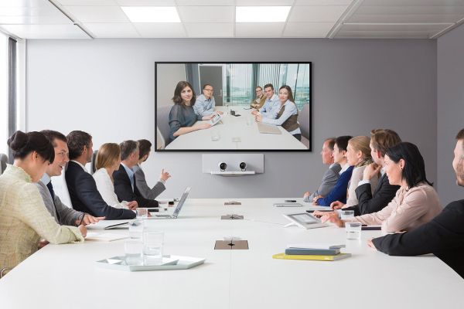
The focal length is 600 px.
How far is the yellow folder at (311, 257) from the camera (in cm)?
269.7
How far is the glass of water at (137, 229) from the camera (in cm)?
302.0
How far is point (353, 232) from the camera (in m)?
3.283
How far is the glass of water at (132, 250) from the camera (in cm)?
250.0
